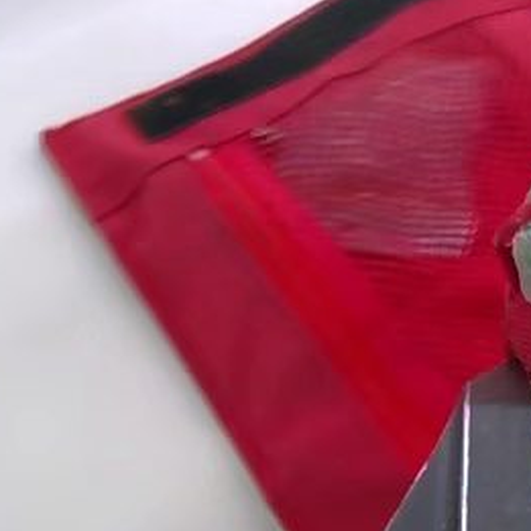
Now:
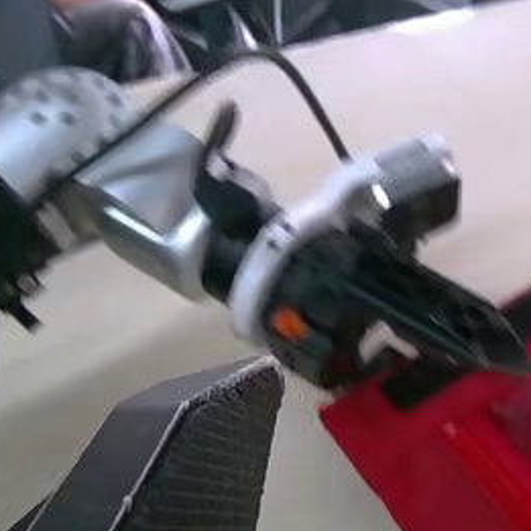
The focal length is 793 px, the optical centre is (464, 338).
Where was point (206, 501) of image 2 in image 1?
on the gripper
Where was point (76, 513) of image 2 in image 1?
on the gripper
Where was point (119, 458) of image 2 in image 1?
on the gripper
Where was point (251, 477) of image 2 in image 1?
on the gripper
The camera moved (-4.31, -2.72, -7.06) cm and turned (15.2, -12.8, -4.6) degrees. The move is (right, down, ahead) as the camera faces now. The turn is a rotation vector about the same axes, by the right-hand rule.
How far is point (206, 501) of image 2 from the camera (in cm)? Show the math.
Match in image 1: it moves with the camera, so can't triangulate
Depth by eye ≈ 7.6 cm
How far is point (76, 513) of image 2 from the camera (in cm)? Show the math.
Match in image 1: it moves with the camera, so can't triangulate
Depth by eye ≈ 6.3 cm
